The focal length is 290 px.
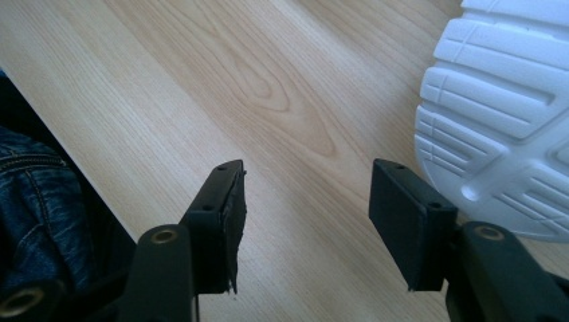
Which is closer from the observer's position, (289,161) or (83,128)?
(289,161)

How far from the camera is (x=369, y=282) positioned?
0.495ft

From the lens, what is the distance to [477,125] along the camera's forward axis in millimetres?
111

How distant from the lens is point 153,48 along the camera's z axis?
7.38 inches

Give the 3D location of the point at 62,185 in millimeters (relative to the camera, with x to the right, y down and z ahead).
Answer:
(-186, 21, 243)

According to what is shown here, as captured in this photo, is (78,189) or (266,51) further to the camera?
(78,189)

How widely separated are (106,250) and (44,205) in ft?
0.191

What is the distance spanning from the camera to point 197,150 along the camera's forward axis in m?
0.174

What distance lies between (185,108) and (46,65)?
110mm

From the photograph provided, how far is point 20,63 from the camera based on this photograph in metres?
0.202

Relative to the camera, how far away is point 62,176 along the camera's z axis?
0.808 ft

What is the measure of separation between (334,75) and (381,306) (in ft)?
0.416

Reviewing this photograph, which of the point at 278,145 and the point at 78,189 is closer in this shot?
the point at 278,145

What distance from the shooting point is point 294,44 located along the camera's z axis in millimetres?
173

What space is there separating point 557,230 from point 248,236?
0.435 feet

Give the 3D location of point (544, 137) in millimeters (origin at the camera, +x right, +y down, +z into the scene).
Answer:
(89, -8, 99)

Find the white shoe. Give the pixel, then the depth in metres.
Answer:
(503,114), 0.103 metres

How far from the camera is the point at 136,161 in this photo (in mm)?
179
